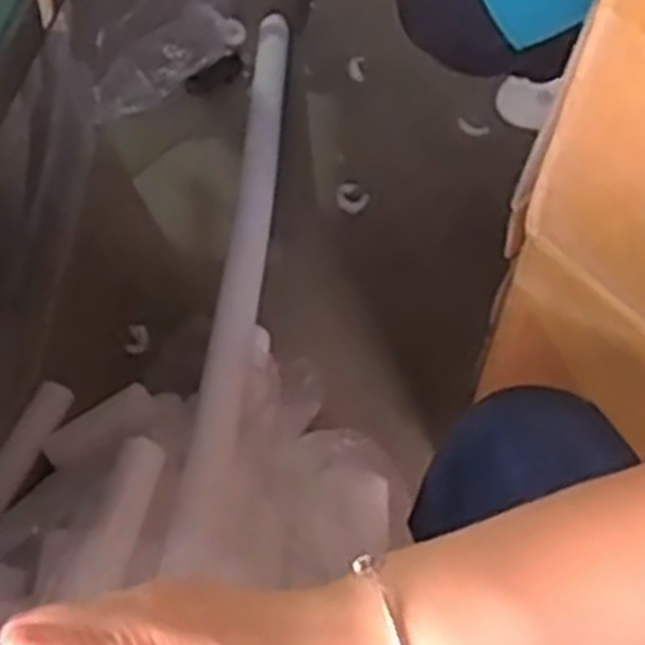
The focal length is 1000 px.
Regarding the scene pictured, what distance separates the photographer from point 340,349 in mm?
1257

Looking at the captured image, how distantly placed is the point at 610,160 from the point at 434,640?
1.385 feet

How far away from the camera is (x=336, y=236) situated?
1308 mm

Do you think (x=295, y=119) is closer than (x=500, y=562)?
No

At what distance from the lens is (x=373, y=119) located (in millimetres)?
1497

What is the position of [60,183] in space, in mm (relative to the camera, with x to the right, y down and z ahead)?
(-358, -190, 1344)

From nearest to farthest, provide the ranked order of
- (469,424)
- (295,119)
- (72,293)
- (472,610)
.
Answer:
(472,610) → (469,424) → (72,293) → (295,119)

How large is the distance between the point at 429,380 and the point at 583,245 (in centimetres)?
49.0

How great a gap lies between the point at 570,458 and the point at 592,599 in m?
0.308

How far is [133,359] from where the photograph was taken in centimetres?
122.8

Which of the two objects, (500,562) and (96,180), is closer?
(500,562)

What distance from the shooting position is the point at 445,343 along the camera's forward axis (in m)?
1.177

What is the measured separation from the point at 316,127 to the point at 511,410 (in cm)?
85.9

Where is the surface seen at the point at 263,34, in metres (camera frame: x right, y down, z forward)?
(-0.090, -0.432, 1.511)

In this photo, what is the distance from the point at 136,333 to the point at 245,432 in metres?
0.297

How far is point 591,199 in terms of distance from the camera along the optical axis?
2.273ft

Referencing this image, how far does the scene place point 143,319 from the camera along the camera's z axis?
1266mm

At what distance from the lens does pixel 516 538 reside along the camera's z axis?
1.122 feet

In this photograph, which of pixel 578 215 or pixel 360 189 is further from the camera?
pixel 360 189

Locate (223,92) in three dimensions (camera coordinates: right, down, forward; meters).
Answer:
(-0.150, -0.346, 1.503)

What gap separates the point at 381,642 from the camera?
318 mm

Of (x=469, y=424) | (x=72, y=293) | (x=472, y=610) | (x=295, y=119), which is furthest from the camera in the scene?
(x=295, y=119)

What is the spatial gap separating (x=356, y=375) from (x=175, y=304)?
248 millimetres
